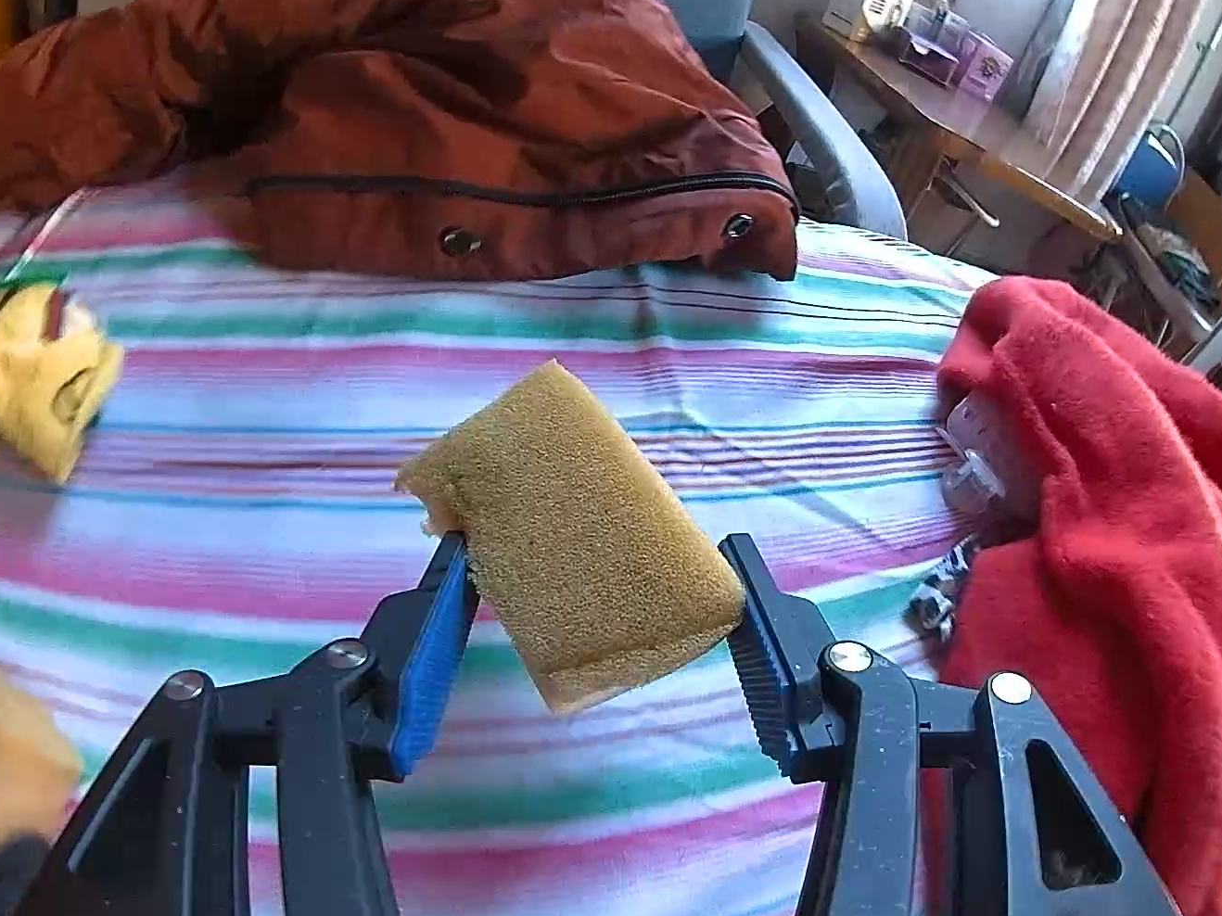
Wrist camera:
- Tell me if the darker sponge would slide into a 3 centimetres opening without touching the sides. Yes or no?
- no
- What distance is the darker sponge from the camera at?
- From the lens, the darker sponge is about 10.4 centimetres away.
